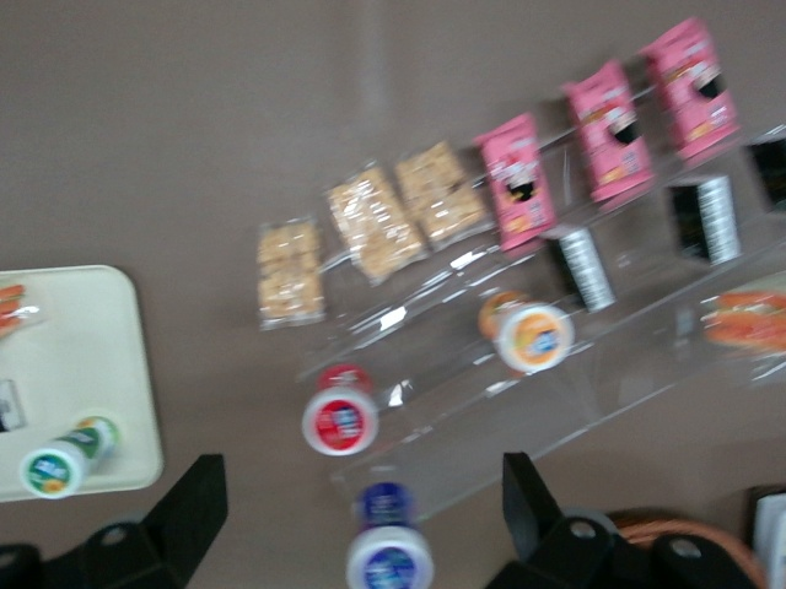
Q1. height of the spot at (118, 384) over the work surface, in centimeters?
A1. Its height is 0.0cm.

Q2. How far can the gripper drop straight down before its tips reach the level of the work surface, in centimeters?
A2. The tips are 39.0cm up.

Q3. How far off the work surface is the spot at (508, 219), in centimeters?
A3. It's 6.3cm up.

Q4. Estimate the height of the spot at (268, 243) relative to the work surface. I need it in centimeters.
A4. It's 2.6cm up.

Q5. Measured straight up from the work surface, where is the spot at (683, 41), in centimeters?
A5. Its height is 5.9cm.

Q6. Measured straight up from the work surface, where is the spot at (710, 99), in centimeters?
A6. It's 6.7cm up.

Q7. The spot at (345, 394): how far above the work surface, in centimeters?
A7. It's 16.8cm up.

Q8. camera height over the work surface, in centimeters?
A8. It's 53.4cm up.

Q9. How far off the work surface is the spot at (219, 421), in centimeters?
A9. It's 0.0cm up.

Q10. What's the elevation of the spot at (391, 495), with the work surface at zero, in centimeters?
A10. It's 17.2cm up.

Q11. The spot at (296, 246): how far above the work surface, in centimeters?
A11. It's 3.1cm up.

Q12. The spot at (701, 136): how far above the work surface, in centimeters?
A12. Its height is 6.3cm.

